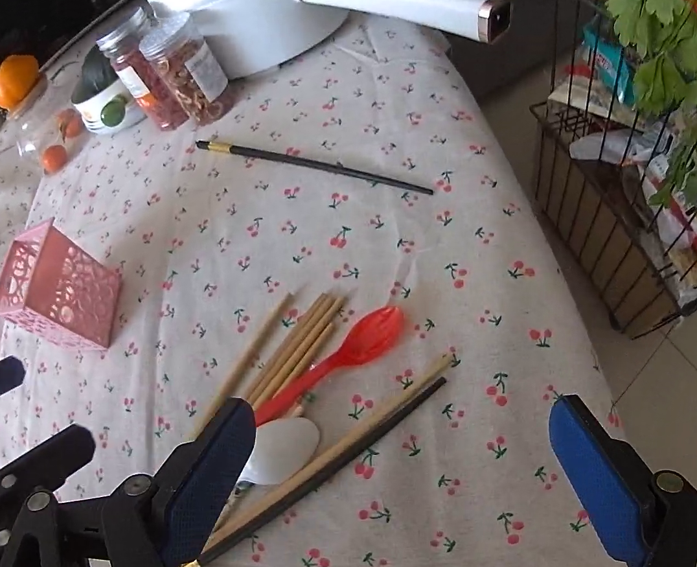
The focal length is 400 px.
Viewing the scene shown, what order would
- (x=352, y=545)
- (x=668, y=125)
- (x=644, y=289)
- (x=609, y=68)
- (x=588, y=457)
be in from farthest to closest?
(x=644, y=289) → (x=609, y=68) → (x=668, y=125) → (x=352, y=545) → (x=588, y=457)

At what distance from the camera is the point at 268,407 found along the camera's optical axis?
233 mm

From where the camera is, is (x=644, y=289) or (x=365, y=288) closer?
(x=365, y=288)

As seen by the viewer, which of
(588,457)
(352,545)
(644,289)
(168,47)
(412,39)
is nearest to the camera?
(588,457)

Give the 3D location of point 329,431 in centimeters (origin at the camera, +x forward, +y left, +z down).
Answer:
(22.5, 1.3, 8.7)

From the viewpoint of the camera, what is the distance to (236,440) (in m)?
0.098

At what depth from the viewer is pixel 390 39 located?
378 mm

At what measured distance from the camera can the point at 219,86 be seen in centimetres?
36.4

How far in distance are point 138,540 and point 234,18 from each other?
1.349 ft

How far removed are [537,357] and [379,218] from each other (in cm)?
14.4

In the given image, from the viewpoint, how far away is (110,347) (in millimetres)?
302

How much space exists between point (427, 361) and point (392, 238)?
90 mm

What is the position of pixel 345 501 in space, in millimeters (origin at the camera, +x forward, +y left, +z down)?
(202, 5, 122)

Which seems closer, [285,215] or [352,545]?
[352,545]

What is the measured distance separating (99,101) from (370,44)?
12.92 inches

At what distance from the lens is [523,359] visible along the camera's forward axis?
20.8cm

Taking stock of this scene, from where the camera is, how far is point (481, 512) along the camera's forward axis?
0.177 m

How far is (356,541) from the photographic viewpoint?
0.616ft

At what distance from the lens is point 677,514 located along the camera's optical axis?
1.83 inches

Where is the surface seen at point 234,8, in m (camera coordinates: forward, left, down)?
(0.309, 0.120, -0.264)

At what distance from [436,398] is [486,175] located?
0.529 ft

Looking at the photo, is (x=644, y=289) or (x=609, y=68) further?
(x=644, y=289)
